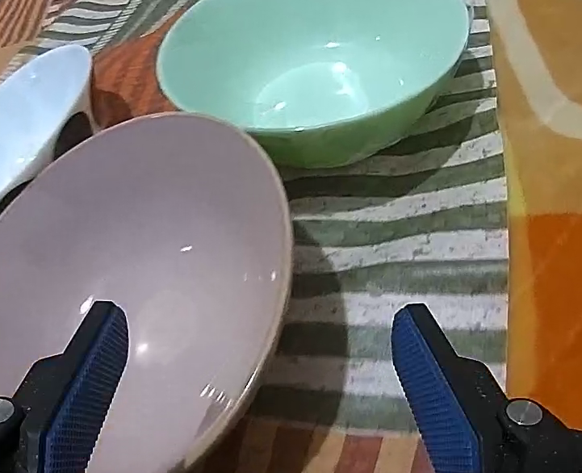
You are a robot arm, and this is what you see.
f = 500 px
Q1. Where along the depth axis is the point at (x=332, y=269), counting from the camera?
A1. About 19.1cm

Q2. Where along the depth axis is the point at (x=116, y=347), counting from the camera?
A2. About 10.4cm

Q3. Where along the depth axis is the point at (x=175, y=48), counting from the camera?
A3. About 23.0cm

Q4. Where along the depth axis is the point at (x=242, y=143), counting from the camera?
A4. About 16.8cm

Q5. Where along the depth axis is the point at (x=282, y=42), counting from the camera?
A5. About 26.2cm

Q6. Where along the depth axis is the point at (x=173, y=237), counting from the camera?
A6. About 19.3cm

